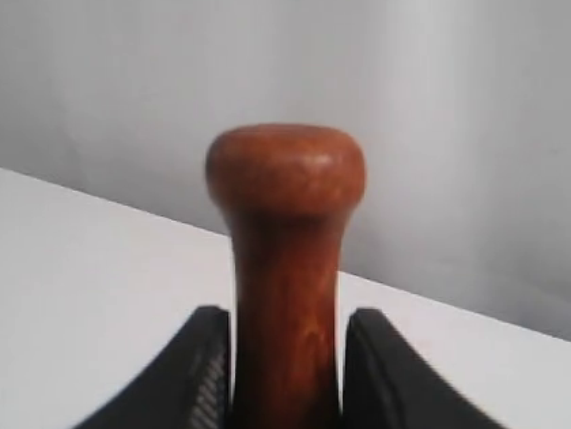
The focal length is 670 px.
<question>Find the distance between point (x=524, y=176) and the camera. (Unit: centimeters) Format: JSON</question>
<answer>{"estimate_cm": 52.1}</answer>
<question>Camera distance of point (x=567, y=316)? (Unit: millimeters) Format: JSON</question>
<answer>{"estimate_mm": 542}</answer>
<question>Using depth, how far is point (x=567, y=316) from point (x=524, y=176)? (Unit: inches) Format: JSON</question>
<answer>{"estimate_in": 4.7}</answer>
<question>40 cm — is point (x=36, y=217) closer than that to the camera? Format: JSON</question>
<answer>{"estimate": false}</answer>
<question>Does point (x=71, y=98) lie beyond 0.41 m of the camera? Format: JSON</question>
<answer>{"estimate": true}</answer>
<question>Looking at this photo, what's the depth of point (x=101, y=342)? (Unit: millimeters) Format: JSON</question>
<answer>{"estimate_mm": 465}</answer>
